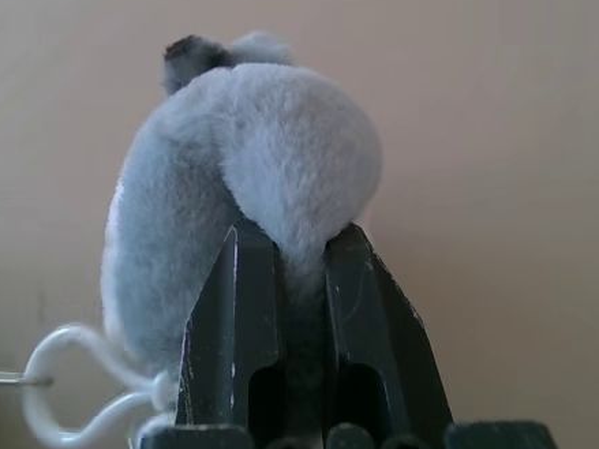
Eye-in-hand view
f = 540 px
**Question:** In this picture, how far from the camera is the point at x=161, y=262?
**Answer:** 4.2 inches.

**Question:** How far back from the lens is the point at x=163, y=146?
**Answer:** 4.2 inches.

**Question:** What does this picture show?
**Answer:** A close-up of a soft grey plush object pinched between the black jaws of a gripper.

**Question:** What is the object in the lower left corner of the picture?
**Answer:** It is a white loop, like a cord or ring.

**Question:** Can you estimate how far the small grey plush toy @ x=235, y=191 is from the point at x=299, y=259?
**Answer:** 0.7 inches.

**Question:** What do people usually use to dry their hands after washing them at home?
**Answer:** A towel

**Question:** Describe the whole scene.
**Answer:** A black gripper reaches up from the bottom of the view and pinches a fuzzy grey plush item with a small darker tuft at its top. A white loop hangs at the lower left with a thin metal piece going to it. The background is a plain beige surface.

